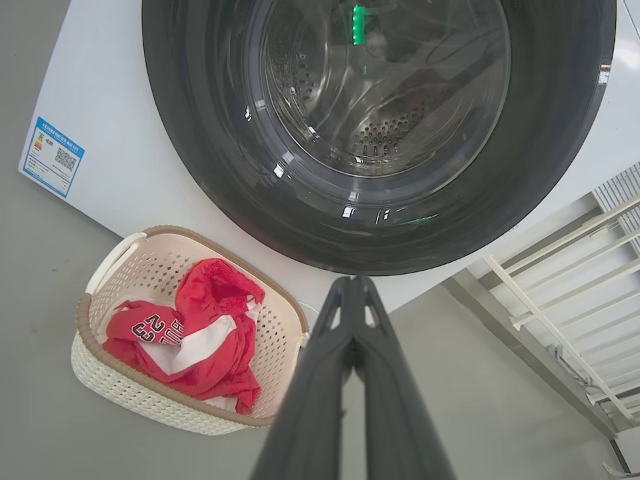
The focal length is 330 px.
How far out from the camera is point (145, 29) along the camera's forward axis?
1.219ft

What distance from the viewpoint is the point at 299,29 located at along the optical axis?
16.26 inches

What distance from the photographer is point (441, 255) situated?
1.524 ft

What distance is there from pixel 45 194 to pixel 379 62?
22.67 inches

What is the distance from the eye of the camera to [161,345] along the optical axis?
448 mm

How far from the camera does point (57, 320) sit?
0.473 m

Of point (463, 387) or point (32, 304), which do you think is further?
point (463, 387)

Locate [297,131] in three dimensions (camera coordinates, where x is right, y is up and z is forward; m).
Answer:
(-0.030, 0.154, 0.478)

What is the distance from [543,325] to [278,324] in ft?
6.284

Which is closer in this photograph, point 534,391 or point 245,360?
point 245,360

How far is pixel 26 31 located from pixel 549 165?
3.521 feet

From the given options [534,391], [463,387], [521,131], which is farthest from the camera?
[534,391]

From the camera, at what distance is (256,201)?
0.469 metres

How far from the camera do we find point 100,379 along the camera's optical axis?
1.260 ft

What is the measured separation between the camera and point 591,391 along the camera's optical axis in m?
2.044

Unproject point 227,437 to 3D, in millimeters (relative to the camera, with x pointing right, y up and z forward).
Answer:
(-146, -316, 515)

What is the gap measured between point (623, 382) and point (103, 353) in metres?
2.942

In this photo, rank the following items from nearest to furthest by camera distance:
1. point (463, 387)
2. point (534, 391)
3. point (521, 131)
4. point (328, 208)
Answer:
point (521, 131), point (328, 208), point (463, 387), point (534, 391)

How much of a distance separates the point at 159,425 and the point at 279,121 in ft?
1.524

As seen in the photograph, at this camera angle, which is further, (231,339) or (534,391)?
(534,391)

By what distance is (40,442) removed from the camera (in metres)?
0.381

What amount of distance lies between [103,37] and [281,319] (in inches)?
18.53

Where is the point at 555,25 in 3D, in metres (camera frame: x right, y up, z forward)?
(0.237, 0.218, 0.304)
